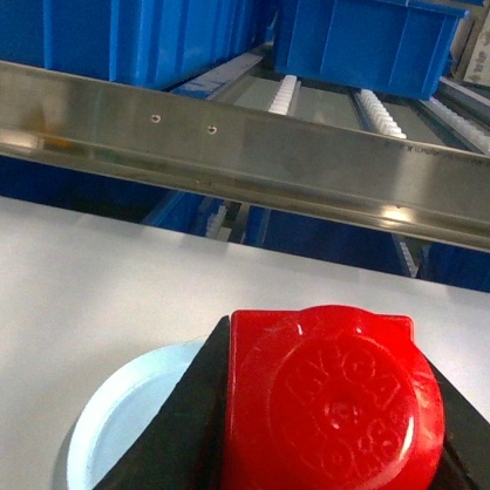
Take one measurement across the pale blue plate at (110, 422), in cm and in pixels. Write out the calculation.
Actual size ≈ 12.5 cm
Edges: (65, 479), (172, 345)
Size in the image = sqrt((172 - 65)^2 + (479 - 345)^2) = 171 px
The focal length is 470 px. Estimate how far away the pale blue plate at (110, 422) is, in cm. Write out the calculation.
Distance = focal length * actual size / size in the image = 470 * 12.5 / 171 = 34.4 cm
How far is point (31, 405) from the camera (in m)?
0.358
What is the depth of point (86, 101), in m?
0.461
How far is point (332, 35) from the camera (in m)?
0.873
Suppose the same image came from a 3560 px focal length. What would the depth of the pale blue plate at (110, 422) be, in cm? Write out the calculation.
Distance = focal length * actual size / size in the image = 3560 * 12.5 / 171 = 260.2 cm
